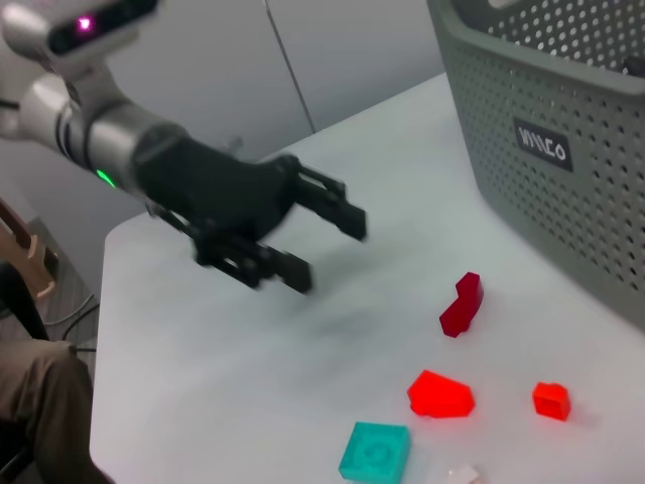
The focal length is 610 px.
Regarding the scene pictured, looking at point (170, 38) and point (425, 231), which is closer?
point (425, 231)

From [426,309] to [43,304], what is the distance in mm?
2301

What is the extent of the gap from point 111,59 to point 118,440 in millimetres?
513

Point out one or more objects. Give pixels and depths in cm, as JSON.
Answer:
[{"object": "curved block", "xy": [463, 306], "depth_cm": 40.4}]

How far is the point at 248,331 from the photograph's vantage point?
1.622ft

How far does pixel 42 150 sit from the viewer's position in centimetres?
82.6

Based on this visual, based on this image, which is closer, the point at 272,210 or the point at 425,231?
the point at 272,210

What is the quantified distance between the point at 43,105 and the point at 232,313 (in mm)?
216

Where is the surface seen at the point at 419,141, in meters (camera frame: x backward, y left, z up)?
(-0.667, -0.100, 0.113)

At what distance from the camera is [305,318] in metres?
0.481

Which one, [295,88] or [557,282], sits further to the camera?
[295,88]

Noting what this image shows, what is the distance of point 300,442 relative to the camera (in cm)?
37.9

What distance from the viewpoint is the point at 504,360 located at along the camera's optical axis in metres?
0.377

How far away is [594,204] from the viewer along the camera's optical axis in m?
0.333

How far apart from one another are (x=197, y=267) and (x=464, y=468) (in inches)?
14.75

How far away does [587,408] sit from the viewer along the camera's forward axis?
1.081ft

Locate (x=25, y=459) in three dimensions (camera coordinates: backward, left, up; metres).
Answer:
(-1.137, 0.559, -0.396)

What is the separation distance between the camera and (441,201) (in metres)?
0.551
